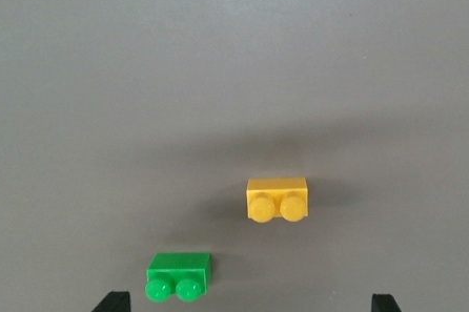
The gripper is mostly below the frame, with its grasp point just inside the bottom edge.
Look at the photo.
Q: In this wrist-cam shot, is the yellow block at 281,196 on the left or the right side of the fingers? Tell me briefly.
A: Looks like right.
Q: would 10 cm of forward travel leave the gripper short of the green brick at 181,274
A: Yes.
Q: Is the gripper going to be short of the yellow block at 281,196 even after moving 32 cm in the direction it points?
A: No.
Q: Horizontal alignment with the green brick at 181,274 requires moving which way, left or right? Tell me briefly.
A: Left, as far as I can tell.
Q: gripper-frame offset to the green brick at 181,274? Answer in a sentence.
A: It's 9.4 cm left, 9.6 cm down and 26.2 cm forward in the gripper's frame.
